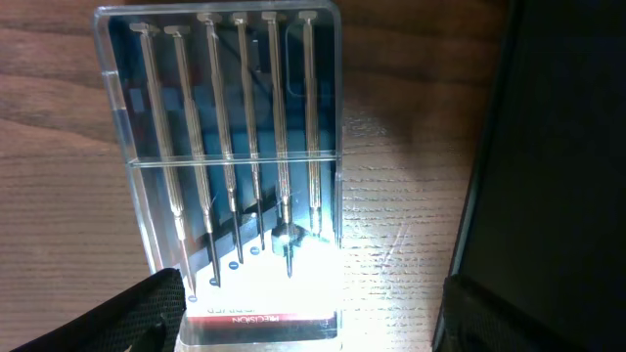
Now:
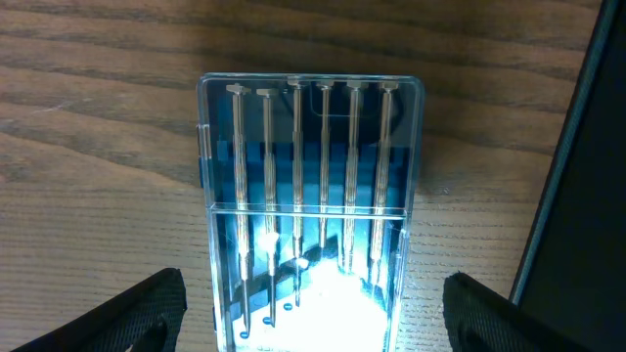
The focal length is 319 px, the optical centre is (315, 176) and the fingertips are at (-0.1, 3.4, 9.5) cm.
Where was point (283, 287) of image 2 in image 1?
[223, 244]
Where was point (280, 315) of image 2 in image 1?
[225, 274]
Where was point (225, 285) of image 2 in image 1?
[163, 247]
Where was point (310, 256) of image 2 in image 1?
[248, 209]
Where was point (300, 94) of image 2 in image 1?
[214, 31]
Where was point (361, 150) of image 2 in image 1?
[286, 90]
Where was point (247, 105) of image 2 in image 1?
[160, 46]
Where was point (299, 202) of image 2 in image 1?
[228, 152]
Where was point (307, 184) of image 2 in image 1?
[234, 131]
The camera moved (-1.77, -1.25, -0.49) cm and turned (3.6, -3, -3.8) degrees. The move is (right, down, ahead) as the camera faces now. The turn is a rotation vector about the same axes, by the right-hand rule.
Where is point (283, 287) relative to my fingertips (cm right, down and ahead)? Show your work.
In image 1: (223, 244)
Lens distortion: small
With the camera's turn undone = (223, 244) rotated by (-3.6, 3, 3.8) degrees = (235, 258)
Shift in x = 235 - 283 = -48 px
Pixels from centre = 235 - 315 = -80 px
Depth = (focal length · move right - pixels from centre · move ahead) / shift = (319 · (-1.77) - (-80) · (-0.49)) / (-48) = (-564.63 - 39.2) / (-48) = -603.83 / (-48) = 12.6 cm
Right of the camera = (x - centre x) · depth / focal length = (283 - 315) · 12.6 / 319 = -1.3 cm
Down from the camera = (y - centre y) · depth / focal length = (287 - 176) · 12.6 / 319 = 4.4 cm
Offset = (right, down, depth) - fingertips = (-1.3, 4.4, 12.6) - (-0.1, 3.4, 9.5) = (-1.2, 1.0, 3.1) cm
Between the fingers? no
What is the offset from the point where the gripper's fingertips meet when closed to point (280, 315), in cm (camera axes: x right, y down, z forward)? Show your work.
In image 1: (225, 274)
Lens distortion: small
With the camera's turn undone = (225, 274) rotated by (-3.6, 3, 3.8) degrees = (234, 289)
Shift in x = 234 - 280 = -46 px
Pixels from centre = 234 - 315 = -81 px
Depth = (focal length · move right - pixels from centre · move ahead) / shift = (319 · (-1.77) - (-81) · (-0.49)) / (-46) = (-564.63 - 39.69) / (-46) = -604.32 / (-46) = 13.1 cm
Right of the camera = (x - centre x) · depth / focal length = (280 - 315) · 13.1 / 319 = -1.4 cm
Down from the camera = (y - centre y) · depth / focal length = (315 - 176) · 13.1 / 319 = 5.7 cm
Offset = (right, down, depth) - fingertips = (-1.4, 5.7, 13.1) - (-0.1, 3.4, 9.5) = (-1.3, 2.3, 3.6) cm
Between the fingers? no
